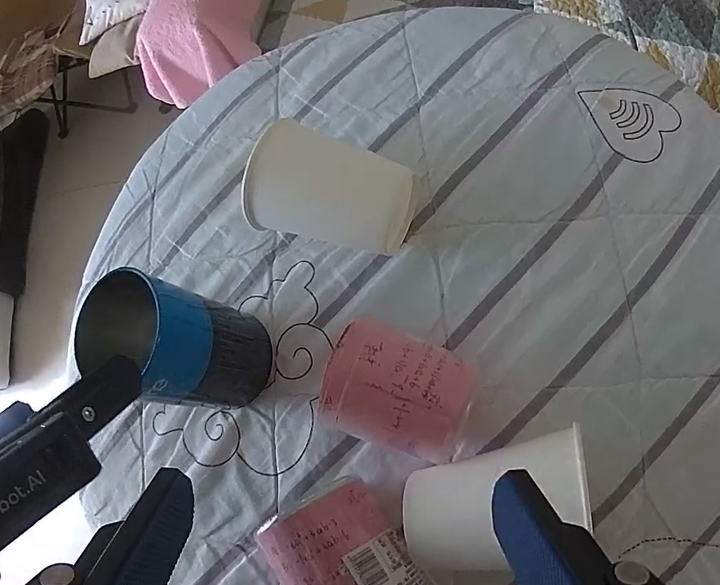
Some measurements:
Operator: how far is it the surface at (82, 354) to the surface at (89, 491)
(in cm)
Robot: About 17.3 cm.
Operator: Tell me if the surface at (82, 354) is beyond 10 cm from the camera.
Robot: yes
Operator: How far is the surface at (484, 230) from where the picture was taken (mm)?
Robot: That's 286 mm.
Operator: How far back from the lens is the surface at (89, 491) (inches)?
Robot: 12.7 in, roughly.
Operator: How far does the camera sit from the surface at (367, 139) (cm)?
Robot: About 32.6 cm.
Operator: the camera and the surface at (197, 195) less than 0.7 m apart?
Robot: yes
